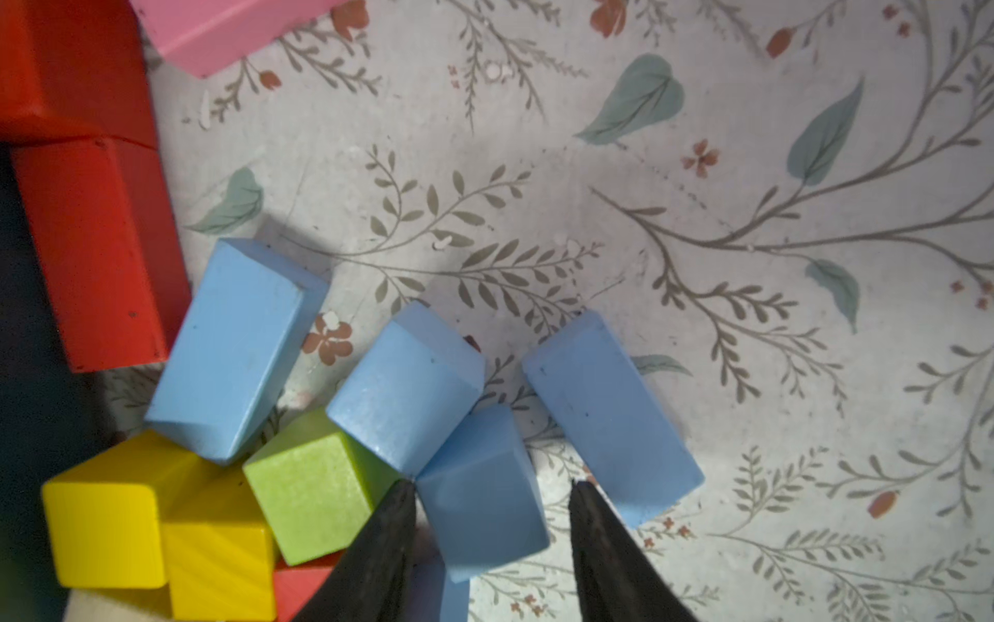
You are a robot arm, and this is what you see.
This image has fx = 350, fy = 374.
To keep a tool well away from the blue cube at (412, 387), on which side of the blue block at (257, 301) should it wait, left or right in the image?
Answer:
left
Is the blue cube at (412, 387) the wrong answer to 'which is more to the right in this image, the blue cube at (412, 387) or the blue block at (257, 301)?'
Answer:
no
